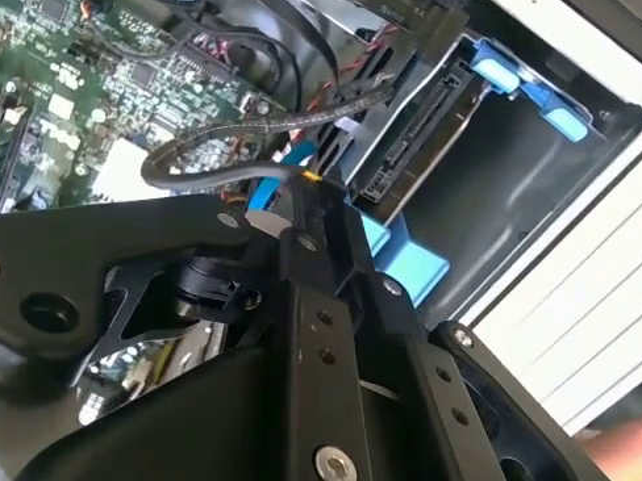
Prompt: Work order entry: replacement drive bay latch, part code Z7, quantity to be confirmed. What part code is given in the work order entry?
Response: Part code Z7

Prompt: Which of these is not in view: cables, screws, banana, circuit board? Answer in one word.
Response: Banana

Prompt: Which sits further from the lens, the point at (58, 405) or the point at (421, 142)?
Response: The point at (421, 142).

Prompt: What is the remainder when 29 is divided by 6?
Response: The remainder is 5.

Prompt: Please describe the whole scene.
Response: A black robotic gripper reaches over the inside of an open computer case. A green circuit board with many small components and some dark cables is on the left, and a drive bay area with bright blue plastic parts is on the right. A ridged white surface lies beyond the edge of the case.

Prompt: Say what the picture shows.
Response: The picture shows a black gripper held over the exposed electronics of an opened computer.

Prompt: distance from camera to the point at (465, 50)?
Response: 7.0 inches.

